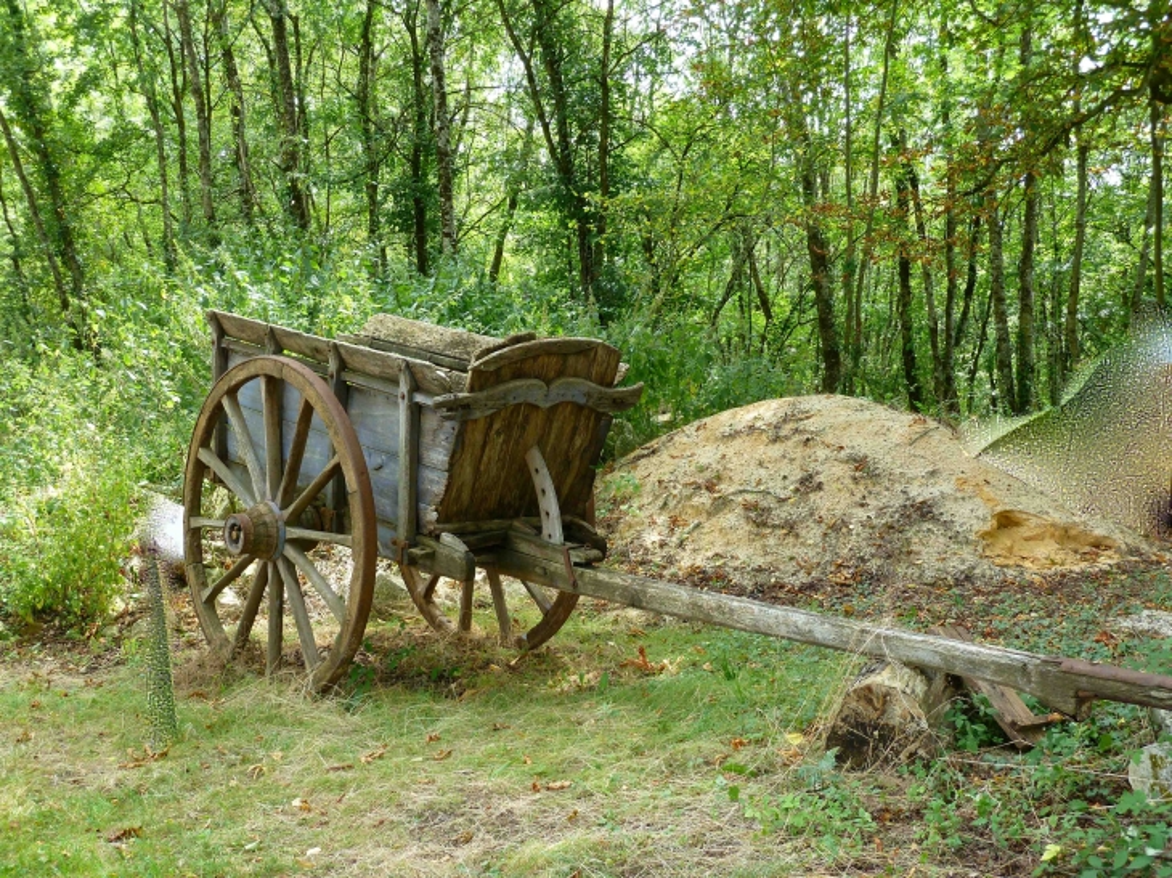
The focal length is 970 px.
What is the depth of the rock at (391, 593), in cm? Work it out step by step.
Edge pixels: (384, 572), (384, 620)
Actual size ≈ 32.9 cm
Size in the image = 620 - 572 = 48 px
Depth = focal length × actual size / size in the image = 970 × 32.9 / 48 = 664.9 cm
